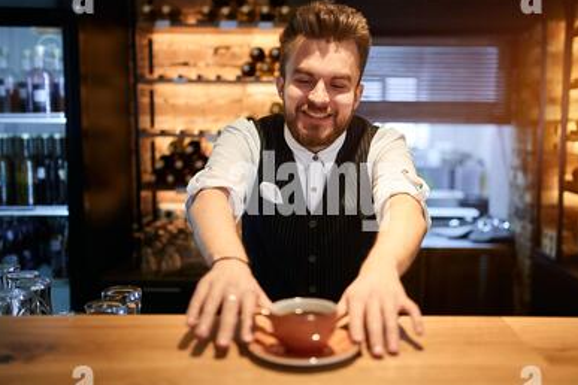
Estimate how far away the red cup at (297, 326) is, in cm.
101.7
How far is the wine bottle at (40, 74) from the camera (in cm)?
342.0
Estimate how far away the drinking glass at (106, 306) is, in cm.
147.1
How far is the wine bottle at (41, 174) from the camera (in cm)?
350.2
